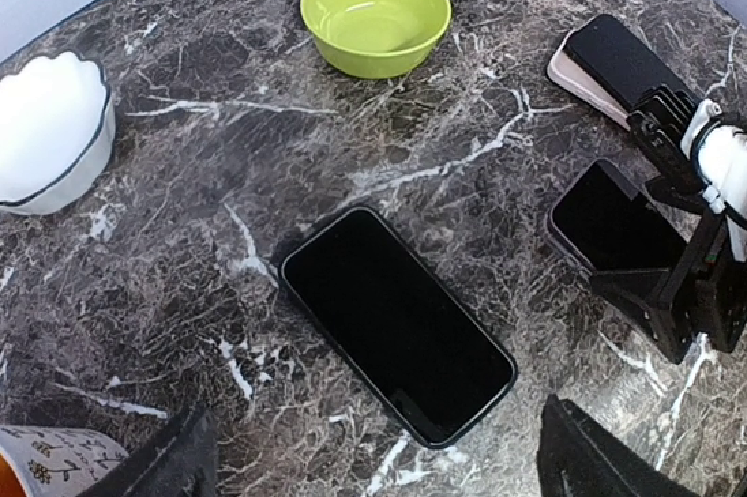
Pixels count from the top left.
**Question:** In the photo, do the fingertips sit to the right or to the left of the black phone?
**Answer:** left

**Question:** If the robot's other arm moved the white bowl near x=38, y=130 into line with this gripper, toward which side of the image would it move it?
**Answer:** right

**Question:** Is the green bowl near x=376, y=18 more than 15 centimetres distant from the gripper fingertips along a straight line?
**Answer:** yep

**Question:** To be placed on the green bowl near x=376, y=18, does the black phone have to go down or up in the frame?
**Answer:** up

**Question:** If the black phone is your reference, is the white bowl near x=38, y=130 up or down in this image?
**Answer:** up

